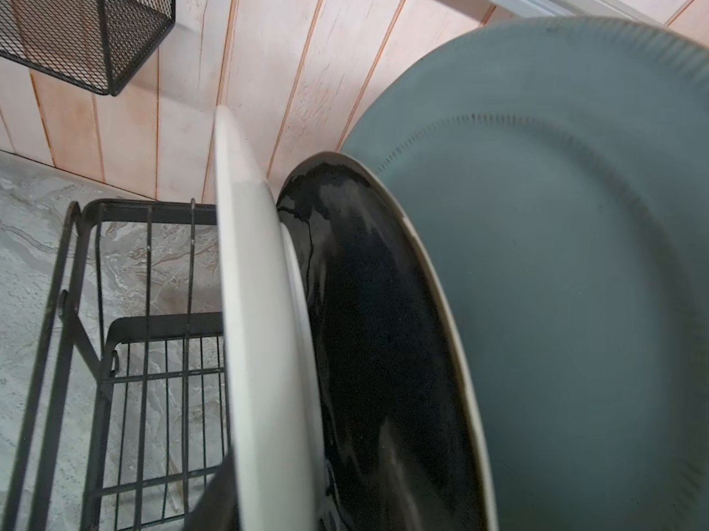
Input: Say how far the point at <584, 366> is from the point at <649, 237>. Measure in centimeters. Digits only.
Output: 3.8
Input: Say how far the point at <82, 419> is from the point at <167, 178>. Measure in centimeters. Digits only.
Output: 28.0
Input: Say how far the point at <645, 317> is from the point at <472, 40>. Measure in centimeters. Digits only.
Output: 10.1
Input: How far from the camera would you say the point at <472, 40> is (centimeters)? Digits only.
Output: 13.5
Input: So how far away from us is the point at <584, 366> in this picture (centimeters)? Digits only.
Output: 11.4
